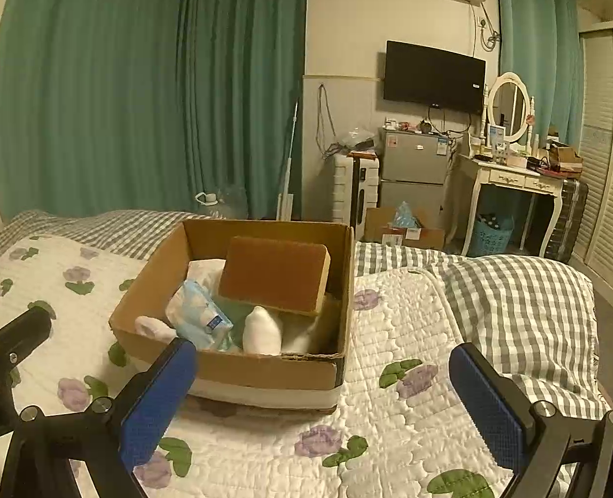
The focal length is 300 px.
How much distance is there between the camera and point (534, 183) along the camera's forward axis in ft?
5.050

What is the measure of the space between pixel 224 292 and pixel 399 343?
202 mm

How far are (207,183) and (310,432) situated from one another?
229.3 cm

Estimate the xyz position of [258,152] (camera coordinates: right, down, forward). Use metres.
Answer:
(-0.363, -0.719, 2.173)

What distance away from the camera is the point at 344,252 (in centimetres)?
36.9

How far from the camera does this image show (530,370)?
223 mm

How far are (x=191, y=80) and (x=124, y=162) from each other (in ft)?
2.988

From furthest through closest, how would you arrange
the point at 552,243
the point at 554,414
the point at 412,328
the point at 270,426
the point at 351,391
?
the point at 552,243 > the point at 412,328 > the point at 351,391 > the point at 270,426 > the point at 554,414

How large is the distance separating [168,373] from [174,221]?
58.1 cm

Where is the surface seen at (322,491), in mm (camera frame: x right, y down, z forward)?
(10, 202, 192)

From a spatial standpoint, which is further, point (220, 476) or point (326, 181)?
point (326, 181)

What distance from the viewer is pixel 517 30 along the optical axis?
4.561ft

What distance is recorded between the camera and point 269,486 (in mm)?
199

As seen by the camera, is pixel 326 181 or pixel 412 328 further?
pixel 326 181

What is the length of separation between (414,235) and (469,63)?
136.7 centimetres

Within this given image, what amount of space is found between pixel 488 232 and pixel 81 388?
209.0 centimetres

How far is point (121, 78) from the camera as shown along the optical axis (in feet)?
4.140

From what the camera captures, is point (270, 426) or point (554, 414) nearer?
point (554, 414)

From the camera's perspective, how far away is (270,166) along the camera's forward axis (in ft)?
7.297

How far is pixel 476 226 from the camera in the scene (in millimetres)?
1790

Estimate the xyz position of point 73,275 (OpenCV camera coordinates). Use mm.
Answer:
(-372, 41, 373)

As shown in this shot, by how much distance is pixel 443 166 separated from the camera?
1685mm

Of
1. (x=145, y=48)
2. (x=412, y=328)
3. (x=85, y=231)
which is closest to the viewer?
(x=412, y=328)
